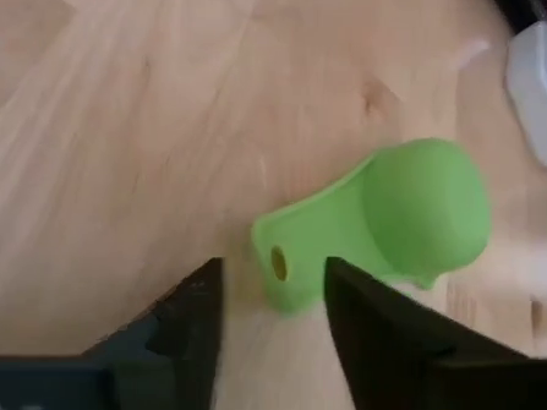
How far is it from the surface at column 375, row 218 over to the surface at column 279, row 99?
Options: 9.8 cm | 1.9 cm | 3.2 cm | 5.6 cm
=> 5.6 cm
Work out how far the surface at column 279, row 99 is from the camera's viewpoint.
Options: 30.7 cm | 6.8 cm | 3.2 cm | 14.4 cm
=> 14.4 cm
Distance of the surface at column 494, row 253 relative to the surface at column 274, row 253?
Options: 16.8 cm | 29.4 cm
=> 16.8 cm
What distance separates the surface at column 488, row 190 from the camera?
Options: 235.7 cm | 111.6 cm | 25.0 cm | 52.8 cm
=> 25.0 cm
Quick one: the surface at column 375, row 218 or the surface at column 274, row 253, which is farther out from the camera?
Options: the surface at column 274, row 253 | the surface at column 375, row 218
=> the surface at column 375, row 218
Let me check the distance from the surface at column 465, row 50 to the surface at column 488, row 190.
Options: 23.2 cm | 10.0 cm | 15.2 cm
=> 10.0 cm
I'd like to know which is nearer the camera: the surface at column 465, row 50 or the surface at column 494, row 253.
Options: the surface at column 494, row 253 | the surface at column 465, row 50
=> the surface at column 494, row 253
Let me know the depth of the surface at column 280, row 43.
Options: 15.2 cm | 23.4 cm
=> 15.2 cm
